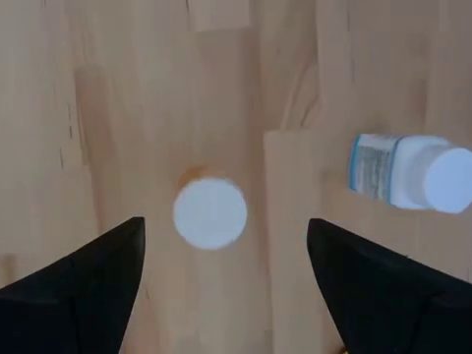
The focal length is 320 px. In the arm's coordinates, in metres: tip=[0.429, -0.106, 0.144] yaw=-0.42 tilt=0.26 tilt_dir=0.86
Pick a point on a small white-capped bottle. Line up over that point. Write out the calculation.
Small white-capped bottle: at (210, 210)
Where the gripper would land: (210, 198)
Gap right in the picture: about 0.001 m
Gap up in the picture: about -0.009 m
Picture right, in the arm's axes = (cos(yaw), sin(yaw)) = (cos(-0.42), sin(-0.42)) = (0.913, -0.408)
Picture up, in the arm's axes = (-sin(yaw), cos(yaw)) = (0.408, 0.913)
Move = gap right * picture right + gap up * picture up = 0.001 * (0.913, -0.408) + (-0.009) * (0.408, 0.913) = (-0.003, -0.009) m
Target = tip + move = (0.429, -0.106) + (-0.003, -0.009) = (0.426, -0.115) m
Length of the move = sqrt((-0.003)^2 + (-0.009)^2) = 0.009 m
Lined up before the move (within 0.02 m)? 0.009 < 0.02, so yes
